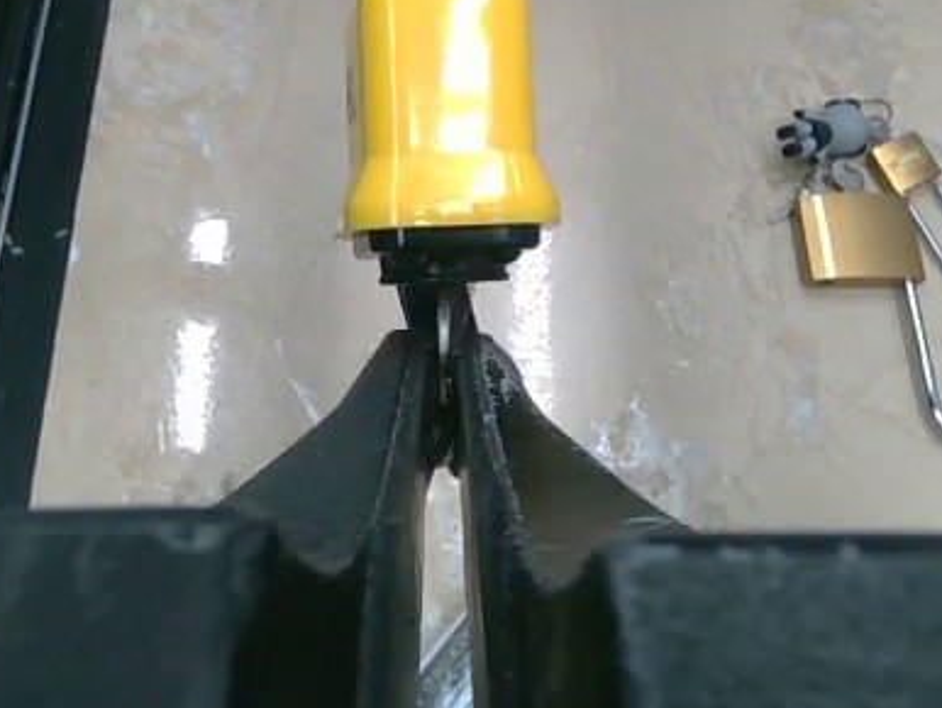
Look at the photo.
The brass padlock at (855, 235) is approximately 58 mm in width.
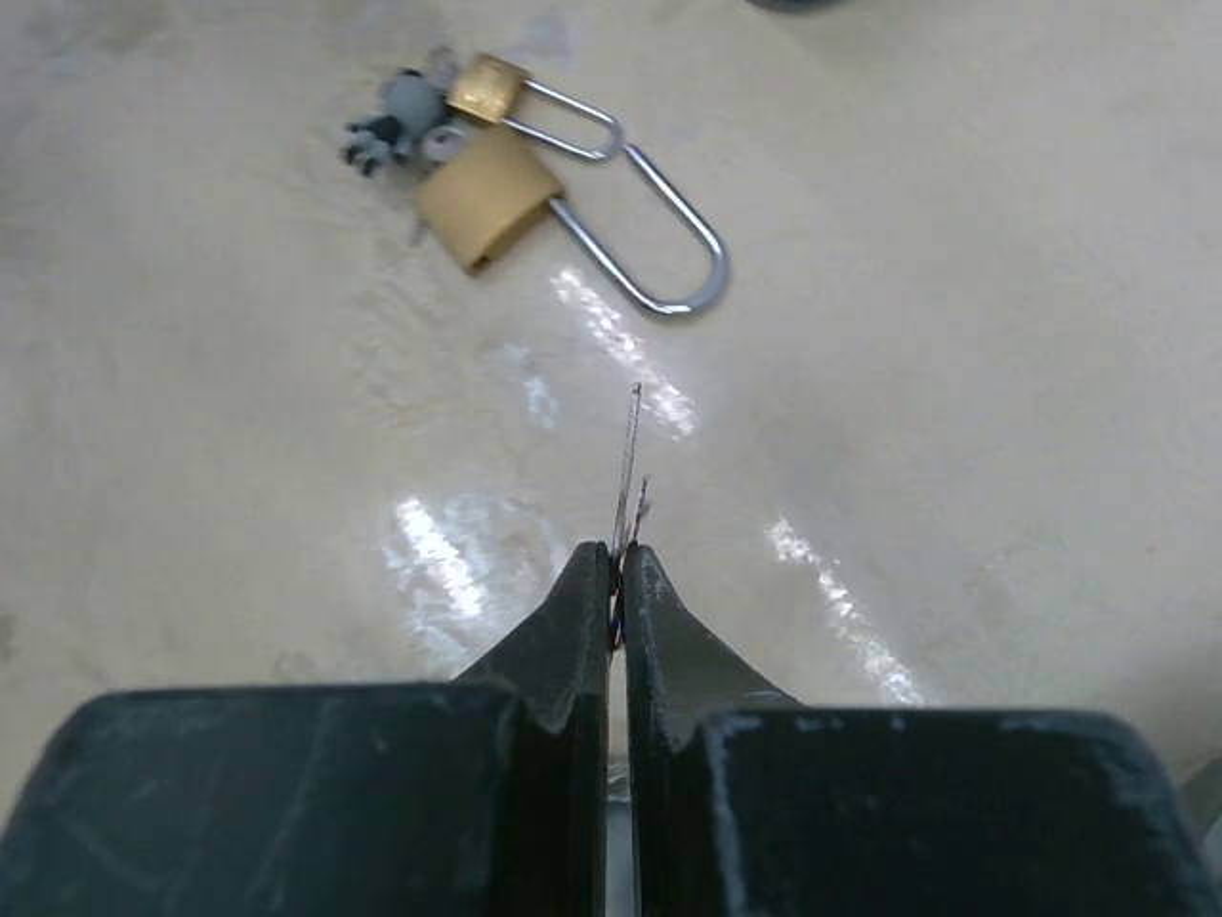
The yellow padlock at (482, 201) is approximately 54 mm in width.
